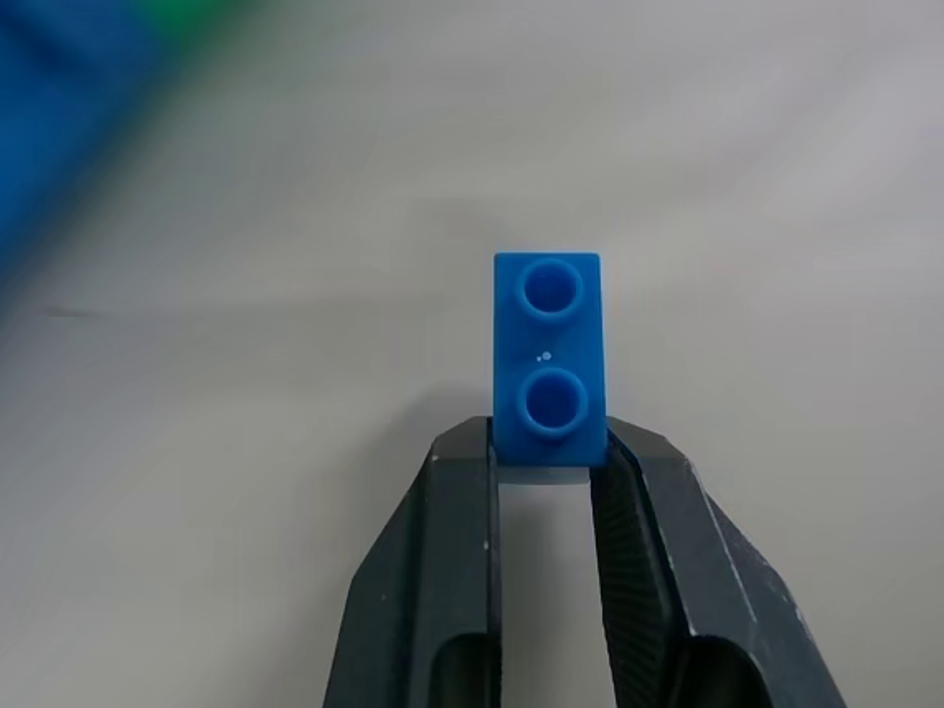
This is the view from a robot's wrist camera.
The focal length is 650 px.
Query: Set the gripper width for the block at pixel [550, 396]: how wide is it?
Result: I'd estimate 1.5 centimeters.
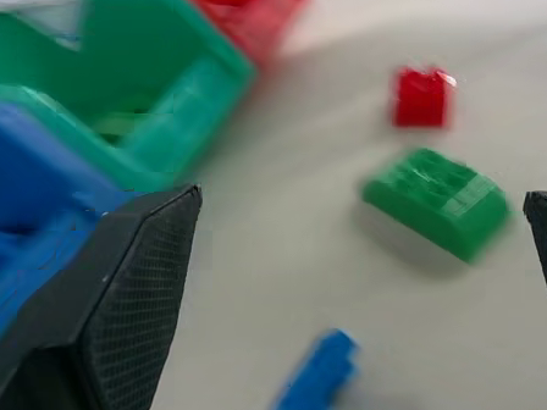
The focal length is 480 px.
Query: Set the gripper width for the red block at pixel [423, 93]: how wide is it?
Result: I'd estimate 3.0 centimeters.
